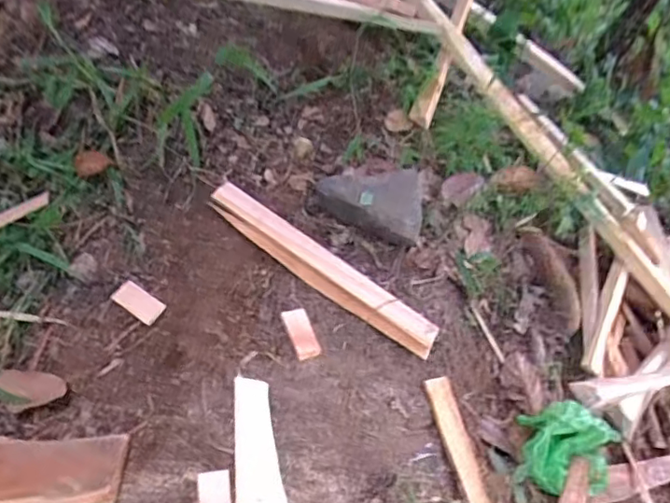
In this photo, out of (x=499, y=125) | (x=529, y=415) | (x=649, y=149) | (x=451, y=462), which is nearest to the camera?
(x=451, y=462)

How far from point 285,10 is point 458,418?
31.60 inches

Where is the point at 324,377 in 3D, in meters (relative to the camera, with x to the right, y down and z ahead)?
(-0.015, 0.174, 0.773)

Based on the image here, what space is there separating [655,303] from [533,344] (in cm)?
44.4

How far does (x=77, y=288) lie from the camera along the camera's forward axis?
82.0 centimetres

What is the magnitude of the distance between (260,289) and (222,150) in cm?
25.0

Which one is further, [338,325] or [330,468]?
[338,325]

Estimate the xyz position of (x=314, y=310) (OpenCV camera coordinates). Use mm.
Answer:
(-30, 87, 829)

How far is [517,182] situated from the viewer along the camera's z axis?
1099mm

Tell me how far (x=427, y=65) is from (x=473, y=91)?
198 mm

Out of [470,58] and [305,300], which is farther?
[470,58]

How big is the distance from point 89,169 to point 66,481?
0.454 m

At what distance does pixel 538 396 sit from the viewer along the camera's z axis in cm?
99.4

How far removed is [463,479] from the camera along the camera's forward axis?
799 mm

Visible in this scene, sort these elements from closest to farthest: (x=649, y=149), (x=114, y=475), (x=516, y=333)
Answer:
(x=114, y=475) → (x=516, y=333) → (x=649, y=149)

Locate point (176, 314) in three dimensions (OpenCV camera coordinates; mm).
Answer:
(-226, 90, 799)

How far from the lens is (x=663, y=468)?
3.304 ft

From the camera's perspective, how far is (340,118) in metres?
1.033

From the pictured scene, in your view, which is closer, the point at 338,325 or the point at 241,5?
the point at 338,325

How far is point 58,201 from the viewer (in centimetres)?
85.5

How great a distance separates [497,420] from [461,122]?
0.561 metres

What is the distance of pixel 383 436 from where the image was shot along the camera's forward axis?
0.755 metres

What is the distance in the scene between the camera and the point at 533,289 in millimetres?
1062
